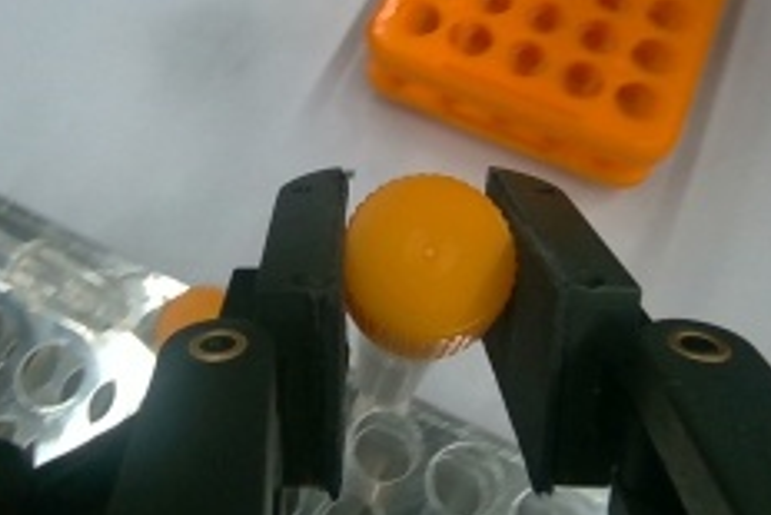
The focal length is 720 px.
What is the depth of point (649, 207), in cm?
30.3
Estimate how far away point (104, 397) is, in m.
0.20
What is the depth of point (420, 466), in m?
0.19
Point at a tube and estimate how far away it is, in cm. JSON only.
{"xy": [427, 267], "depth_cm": 8.6}
